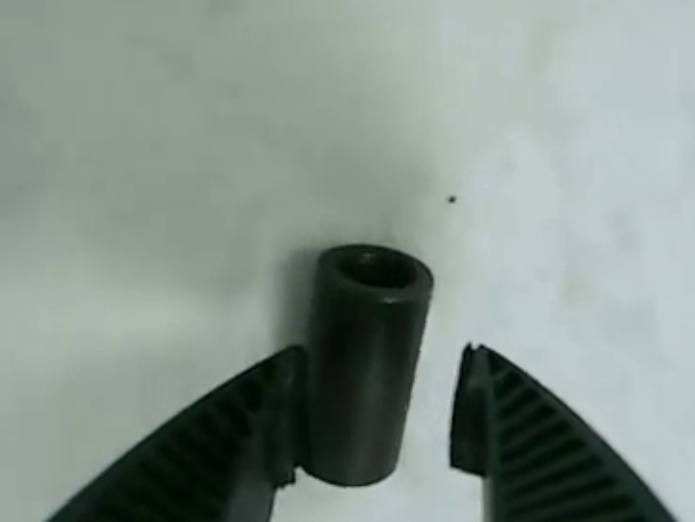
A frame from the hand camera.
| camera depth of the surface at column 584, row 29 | 11.9 centimetres |
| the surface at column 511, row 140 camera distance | 12.5 centimetres |
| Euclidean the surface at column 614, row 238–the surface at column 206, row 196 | 6.3 centimetres |
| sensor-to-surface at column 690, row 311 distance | 13.6 centimetres |
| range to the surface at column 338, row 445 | 12.8 centimetres |
